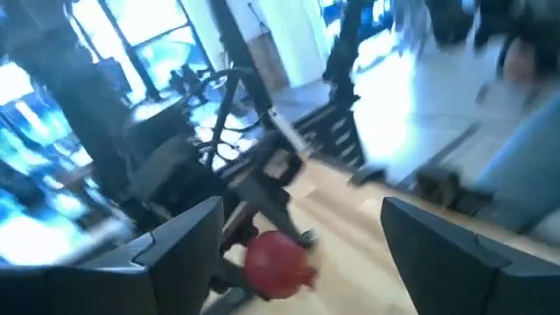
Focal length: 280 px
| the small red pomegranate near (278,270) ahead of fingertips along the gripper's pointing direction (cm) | 5.6 |
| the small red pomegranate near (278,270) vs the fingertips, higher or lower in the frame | lower |
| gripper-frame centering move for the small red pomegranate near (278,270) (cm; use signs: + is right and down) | (-1.2, 7.9) |
